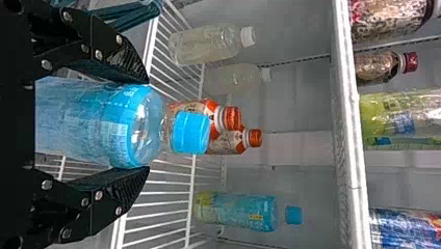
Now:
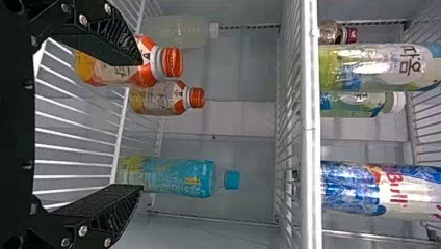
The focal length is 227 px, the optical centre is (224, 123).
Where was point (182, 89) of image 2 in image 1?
[241, 132]
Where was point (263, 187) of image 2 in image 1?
[328, 218]
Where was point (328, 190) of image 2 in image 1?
[384, 241]
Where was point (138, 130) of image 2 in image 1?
[206, 166]
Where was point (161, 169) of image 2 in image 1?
[228, 205]
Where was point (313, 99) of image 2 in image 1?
[357, 160]
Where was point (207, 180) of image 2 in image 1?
[269, 215]
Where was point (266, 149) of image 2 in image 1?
[328, 179]
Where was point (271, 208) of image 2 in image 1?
[339, 241]
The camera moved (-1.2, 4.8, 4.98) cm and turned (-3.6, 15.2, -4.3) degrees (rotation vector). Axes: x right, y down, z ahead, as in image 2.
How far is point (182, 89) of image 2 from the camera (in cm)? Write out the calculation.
In image 1: (241, 132)
Lens distortion: small
With the camera's turn undone = (241, 132) rotated by (3.6, -15.2, 4.3) degrees = (180, 117)
Disparity in y = 117 - 89 = 28 px
Pixels from centre = 117 - 123 = -6 px
Depth = (focal length * move down - pixels from centre * move ahead) / disparity = (227 * 4.8 - (-6) * 4.98) / 28 = (1089.6 - (-29.88)) / 28 = 1119.48 / 28 = 40.0 cm
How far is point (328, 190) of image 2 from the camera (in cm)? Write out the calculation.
In image 1: (384, 241)
Lens distortion: small
With the camera's turn undone = (384, 241) rotated by (3.6, -15.2, 4.3) degrees = (297, 218)
Disparity in x = 297 - 328 = -31 px
Pixels from centre = 297 - 224 = 73 px
Depth = (focal length * move right - pixels from centre * move ahead) / disparity = (227 * (-1.2) - 73 * 4.98) / (-31) = (-272.4 - 363.54) / (-31) = -635.94 / (-31) = 20.5 cm
